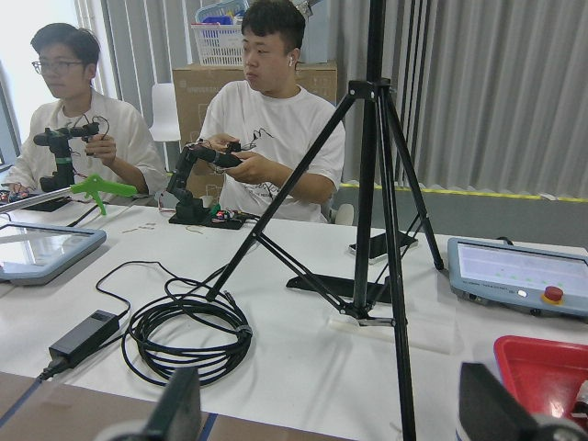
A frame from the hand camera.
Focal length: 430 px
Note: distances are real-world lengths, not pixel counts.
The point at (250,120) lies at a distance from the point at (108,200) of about 53cm.
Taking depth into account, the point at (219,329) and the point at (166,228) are 45cm apart.
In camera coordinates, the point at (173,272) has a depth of 92cm.
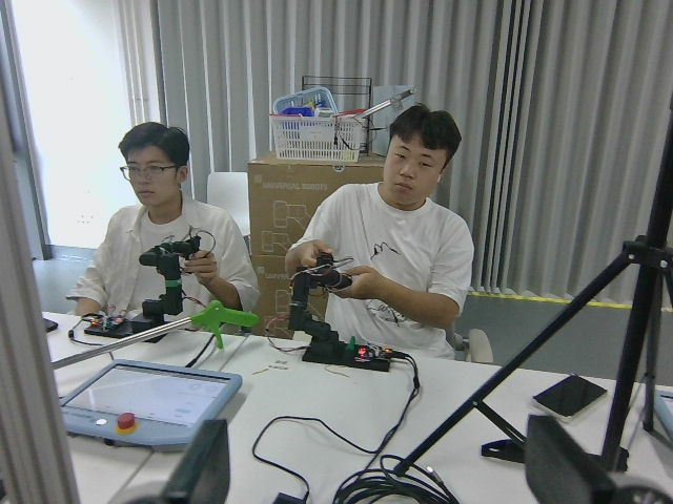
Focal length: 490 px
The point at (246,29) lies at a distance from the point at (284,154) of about 114cm.
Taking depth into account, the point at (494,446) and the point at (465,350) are 70cm apart.
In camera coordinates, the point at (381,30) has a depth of 304cm.
